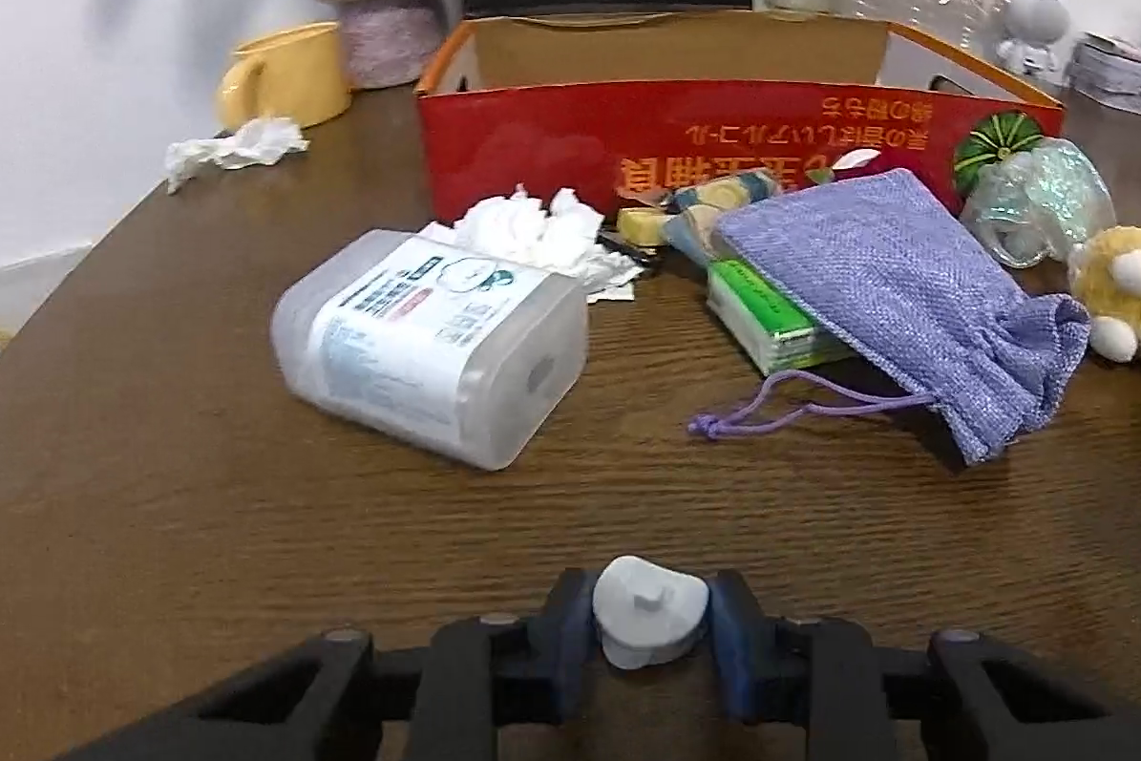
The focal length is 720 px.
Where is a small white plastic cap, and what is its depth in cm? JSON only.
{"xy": [648, 609], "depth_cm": 15.5}
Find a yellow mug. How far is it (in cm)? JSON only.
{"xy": [287, 71], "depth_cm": 45.8}
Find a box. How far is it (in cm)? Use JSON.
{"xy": [669, 100], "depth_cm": 29.3}
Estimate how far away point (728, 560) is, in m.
0.186
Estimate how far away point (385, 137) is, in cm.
46.1
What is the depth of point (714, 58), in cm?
49.0
